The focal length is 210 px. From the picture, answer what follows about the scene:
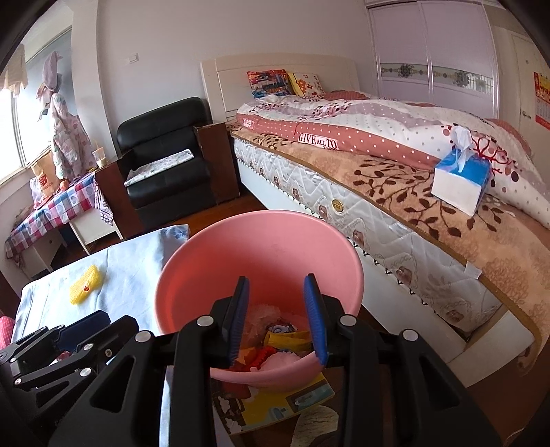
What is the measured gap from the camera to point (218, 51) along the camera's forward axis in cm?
139.9

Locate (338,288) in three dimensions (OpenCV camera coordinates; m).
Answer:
(0.079, 0.079, 0.256)

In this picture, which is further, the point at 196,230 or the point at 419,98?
the point at 419,98

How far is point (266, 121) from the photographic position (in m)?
0.912

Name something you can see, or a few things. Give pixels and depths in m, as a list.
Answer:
- colourful printed sheet (285, 399): 0.272 m
- bed (395, 193): 0.369 m
- pink basin (261, 261): 0.333 m

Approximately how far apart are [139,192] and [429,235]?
4.564 feet

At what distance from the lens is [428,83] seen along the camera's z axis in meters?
1.580

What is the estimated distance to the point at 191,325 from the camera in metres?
0.075

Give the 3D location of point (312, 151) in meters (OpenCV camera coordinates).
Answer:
(0.109, -0.222, 0.596)

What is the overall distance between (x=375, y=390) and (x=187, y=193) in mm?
1402

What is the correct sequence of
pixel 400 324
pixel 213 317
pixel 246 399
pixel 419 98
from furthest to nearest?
pixel 419 98
pixel 400 324
pixel 246 399
pixel 213 317

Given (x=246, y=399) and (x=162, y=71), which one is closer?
(x=246, y=399)

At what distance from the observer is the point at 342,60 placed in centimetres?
182.3

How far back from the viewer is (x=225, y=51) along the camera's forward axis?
142.4cm

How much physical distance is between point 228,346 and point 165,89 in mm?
2082

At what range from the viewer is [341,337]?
0.235 feet

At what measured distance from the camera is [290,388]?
0.942 ft

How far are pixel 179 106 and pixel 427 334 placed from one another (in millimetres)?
2053
